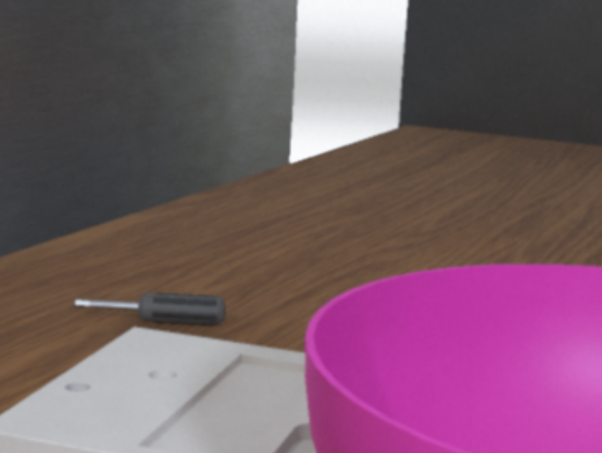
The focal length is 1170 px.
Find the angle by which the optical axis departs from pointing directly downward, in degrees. Approximately 77 degrees
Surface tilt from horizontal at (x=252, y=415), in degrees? Approximately 0 degrees
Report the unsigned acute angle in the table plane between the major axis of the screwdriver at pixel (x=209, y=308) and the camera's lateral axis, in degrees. Approximately 1 degree
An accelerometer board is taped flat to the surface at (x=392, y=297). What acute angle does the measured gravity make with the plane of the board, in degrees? Approximately 2 degrees
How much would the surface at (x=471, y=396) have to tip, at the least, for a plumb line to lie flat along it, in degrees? Approximately 29 degrees
